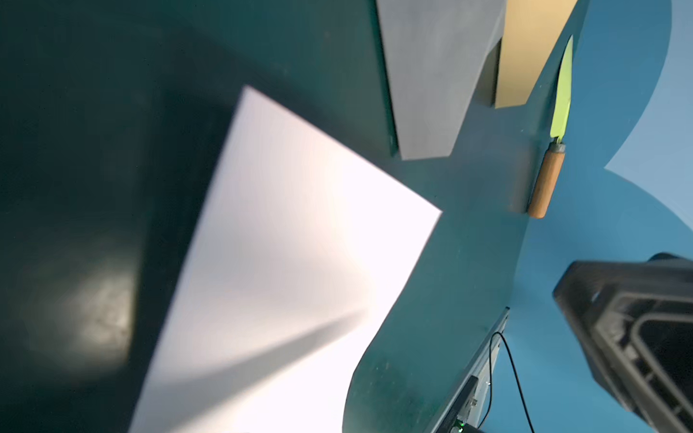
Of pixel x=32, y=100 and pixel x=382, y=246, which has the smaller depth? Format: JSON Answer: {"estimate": "pixel x=32, y=100"}
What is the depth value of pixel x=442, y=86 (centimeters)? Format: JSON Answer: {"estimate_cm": 10.3}
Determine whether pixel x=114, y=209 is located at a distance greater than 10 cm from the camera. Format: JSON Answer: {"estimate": false}
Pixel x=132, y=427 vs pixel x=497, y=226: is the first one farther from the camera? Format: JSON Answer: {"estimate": false}
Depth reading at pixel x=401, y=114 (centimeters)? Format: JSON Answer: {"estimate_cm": 10.8}
